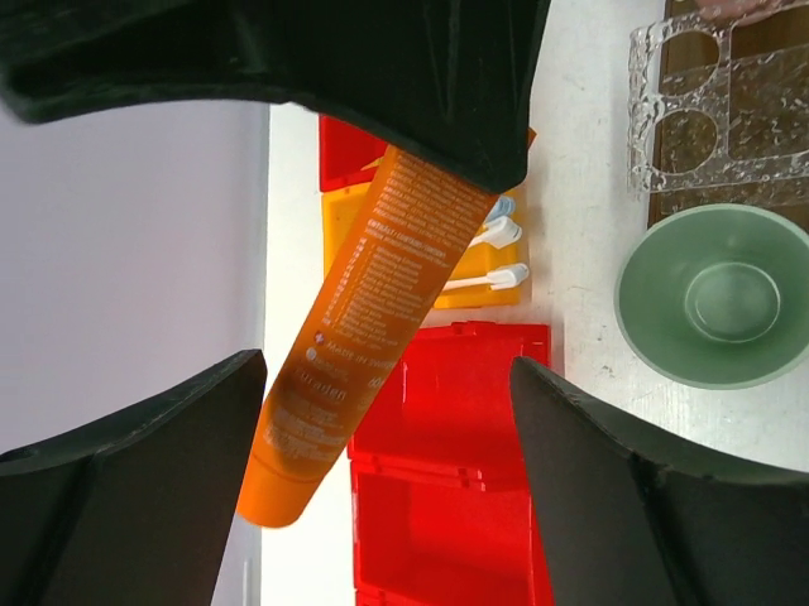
Project the fingertip-to-orange toothpaste tube @ (420, 217) vector onto the approach axis: how long is it?
Answer:
Approximately 2.3 centimetres.
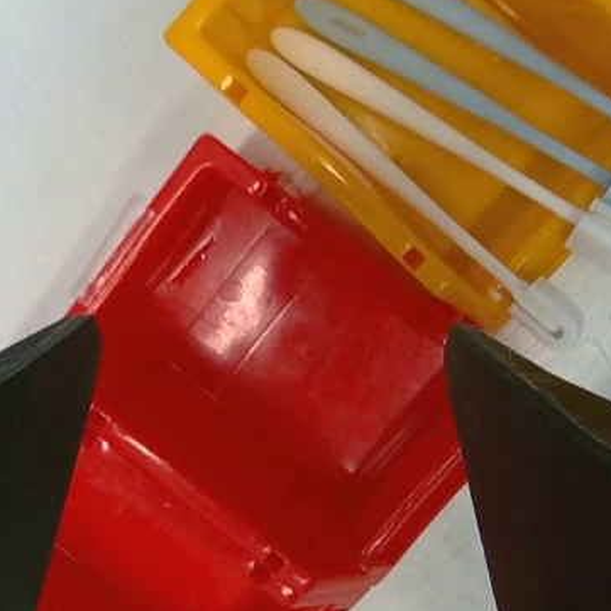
Project the fingertip-to-small red bin @ (269, 454) vector onto the approach axis: how long is it?
Answer:
Approximately 5.1 centimetres.
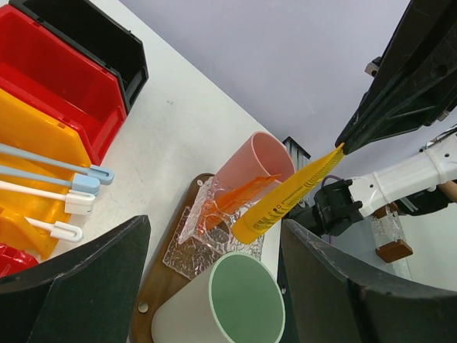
Project the fingertip-to-yellow bin @ (8, 121) vector onto the approach axis: how long is it?
Answer:
Approximately 16.6 centimetres.
